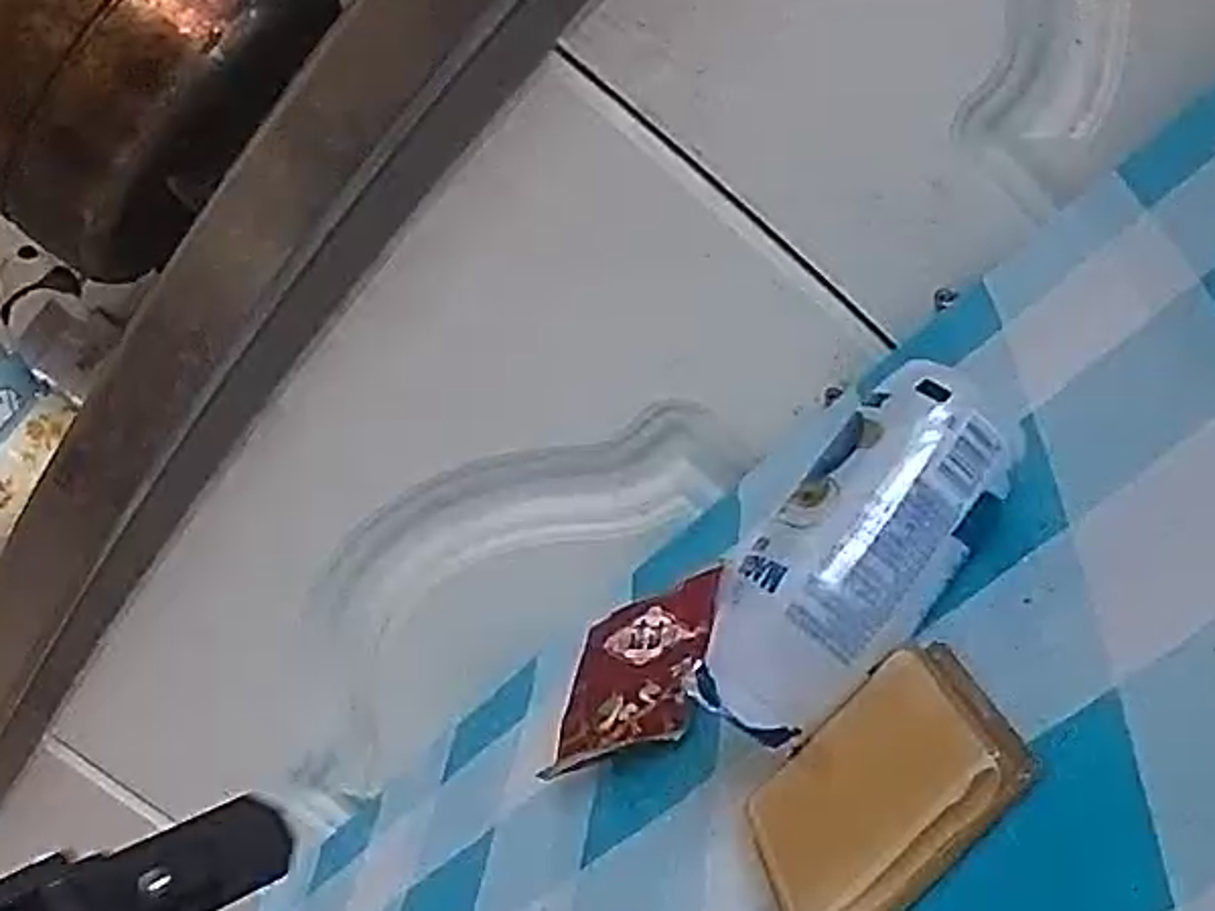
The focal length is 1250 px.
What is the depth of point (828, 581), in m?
0.28
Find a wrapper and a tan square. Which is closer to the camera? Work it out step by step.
Wrapper: pixel (633, 676), depth ~ 37.7 cm
Tan square: pixel (893, 808), depth ~ 24.5 cm
Depths: 24.5 < 37.7
Answer: tan square
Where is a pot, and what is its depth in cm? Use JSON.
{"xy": [112, 33], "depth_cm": 52.3}
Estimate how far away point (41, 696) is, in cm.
54.3
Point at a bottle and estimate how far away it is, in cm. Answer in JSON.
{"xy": [863, 540], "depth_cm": 27.6}
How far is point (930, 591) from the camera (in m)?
0.28
